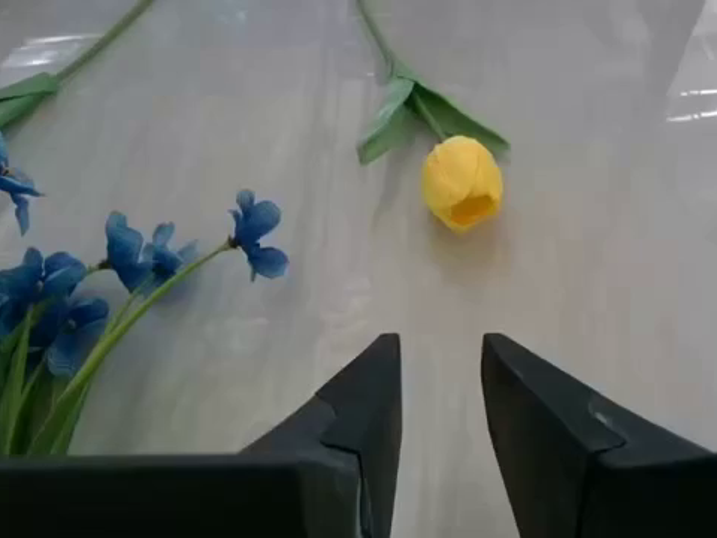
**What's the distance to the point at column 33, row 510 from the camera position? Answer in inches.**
It's 1.5 inches away.

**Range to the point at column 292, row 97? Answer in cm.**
Around 28.9 centimetres.

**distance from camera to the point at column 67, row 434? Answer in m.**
About 0.165 metres.

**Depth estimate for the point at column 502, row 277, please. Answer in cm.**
19.6 centimetres or so.

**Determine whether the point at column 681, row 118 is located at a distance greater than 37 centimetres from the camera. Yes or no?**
no

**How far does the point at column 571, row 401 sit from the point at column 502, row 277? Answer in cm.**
Roughly 13.1 centimetres in a straight line.

